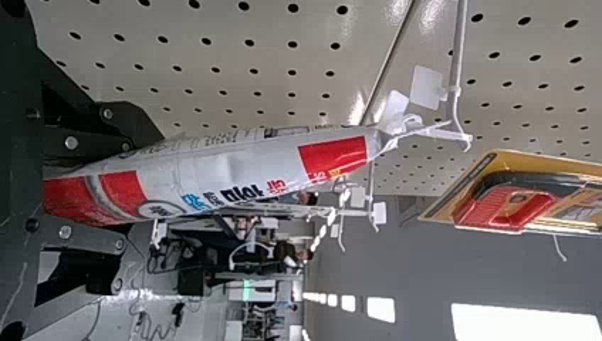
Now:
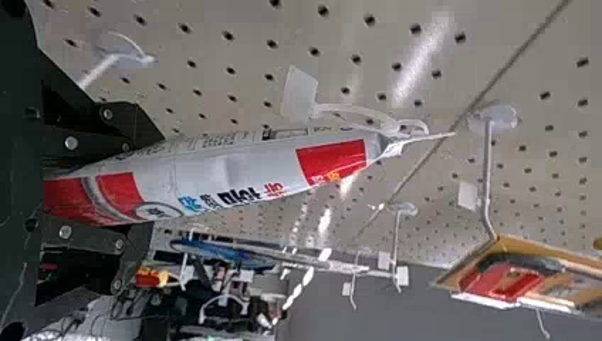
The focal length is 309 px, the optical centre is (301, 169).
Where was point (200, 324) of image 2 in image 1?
[232, 270]
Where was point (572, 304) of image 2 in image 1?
[594, 225]
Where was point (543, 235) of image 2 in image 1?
[560, 146]
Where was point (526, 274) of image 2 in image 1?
[534, 197]
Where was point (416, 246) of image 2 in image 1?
[410, 177]
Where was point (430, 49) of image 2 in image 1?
out of view
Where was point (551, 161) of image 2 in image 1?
[570, 37]
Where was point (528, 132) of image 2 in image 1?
out of view
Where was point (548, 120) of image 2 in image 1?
out of view
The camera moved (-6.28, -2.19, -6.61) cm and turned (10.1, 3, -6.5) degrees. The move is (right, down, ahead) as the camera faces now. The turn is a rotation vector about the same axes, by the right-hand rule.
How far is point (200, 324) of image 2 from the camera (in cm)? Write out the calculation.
In image 1: (232, 270)
Lens distortion: small
Corrected for the turn = (232, 270) rotated by (-10.1, -3, 6.5) degrees = (193, 326)
Disparity in x = 193 - 200 = -7 px, too small to triangulate
Depth ≈ 388.1 cm
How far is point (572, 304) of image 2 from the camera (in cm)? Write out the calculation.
In image 1: (594, 225)
Lens distortion: small
Corrected for the turn = (594, 225) rotated by (-10.1, -3, 6.5) degrees = (569, 313)
Disparity in y = 313 - 304 = 9 px, too small to triangulate
Depth ≈ 38.7 cm
